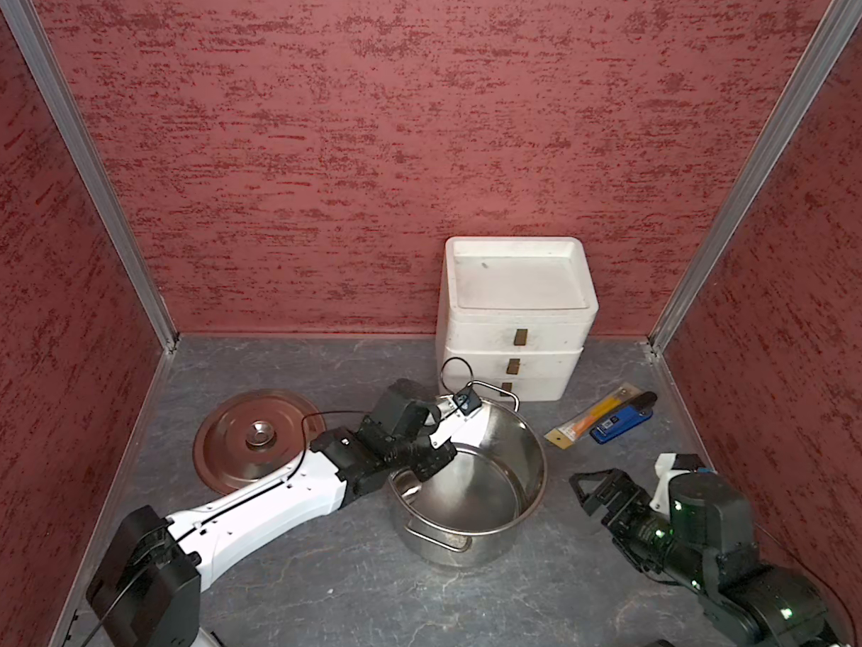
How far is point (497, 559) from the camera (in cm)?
89.2
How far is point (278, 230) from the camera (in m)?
1.045
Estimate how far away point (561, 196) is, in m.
0.983
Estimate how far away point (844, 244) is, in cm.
76.7
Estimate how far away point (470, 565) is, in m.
0.887
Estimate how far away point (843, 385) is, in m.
0.768
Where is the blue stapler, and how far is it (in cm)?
(640, 408), 106.2 cm
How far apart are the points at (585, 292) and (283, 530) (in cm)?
73.0
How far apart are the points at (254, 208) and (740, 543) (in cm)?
93.4
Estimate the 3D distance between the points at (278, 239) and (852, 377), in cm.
100.5
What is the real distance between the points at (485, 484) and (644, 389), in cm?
45.7
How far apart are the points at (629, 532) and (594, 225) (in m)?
0.667
